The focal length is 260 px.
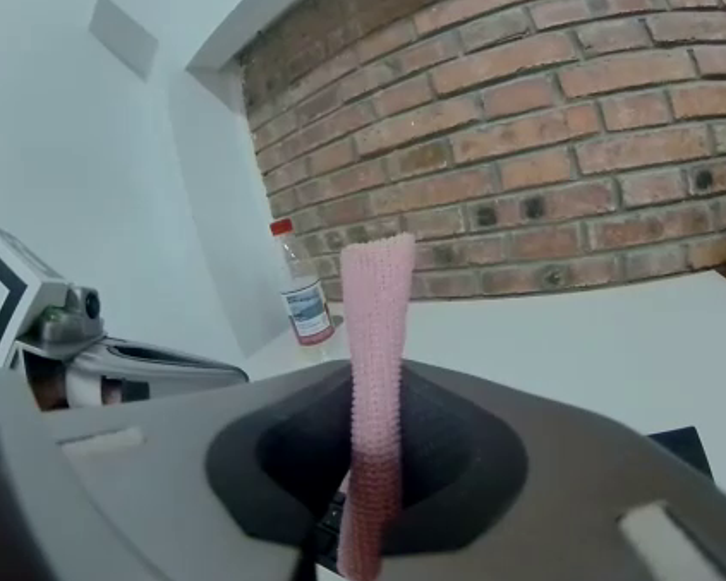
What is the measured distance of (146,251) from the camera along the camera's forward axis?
1.466 ft

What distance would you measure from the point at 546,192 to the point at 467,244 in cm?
15.5

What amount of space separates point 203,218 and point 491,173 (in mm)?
595

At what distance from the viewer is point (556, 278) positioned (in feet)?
1.20

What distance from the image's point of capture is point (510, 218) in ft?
1.21

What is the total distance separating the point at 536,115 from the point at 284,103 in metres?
0.53

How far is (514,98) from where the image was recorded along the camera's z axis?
11.14 inches

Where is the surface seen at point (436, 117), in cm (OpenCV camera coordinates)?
(12.1, -28.1, 35.4)

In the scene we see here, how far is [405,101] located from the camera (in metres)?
0.37

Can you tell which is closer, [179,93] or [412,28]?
[412,28]

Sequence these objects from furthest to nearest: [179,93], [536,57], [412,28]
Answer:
1. [179,93]
2. [412,28]
3. [536,57]

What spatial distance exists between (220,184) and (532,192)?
651 mm

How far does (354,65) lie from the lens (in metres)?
0.38

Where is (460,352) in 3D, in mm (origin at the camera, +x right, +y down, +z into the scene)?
(130, 87, 342)

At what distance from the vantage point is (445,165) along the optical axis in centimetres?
38.4

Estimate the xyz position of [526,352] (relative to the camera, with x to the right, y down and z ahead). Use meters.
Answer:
(0.199, 0.084, 0.293)

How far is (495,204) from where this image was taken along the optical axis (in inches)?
14.60

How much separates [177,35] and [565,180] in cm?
88.4

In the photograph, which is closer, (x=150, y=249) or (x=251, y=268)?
(x=150, y=249)

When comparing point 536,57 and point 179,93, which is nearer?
point 536,57

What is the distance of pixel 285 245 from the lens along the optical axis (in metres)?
0.37

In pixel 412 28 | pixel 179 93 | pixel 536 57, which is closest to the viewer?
pixel 536 57

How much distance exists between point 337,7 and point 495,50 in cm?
33.9
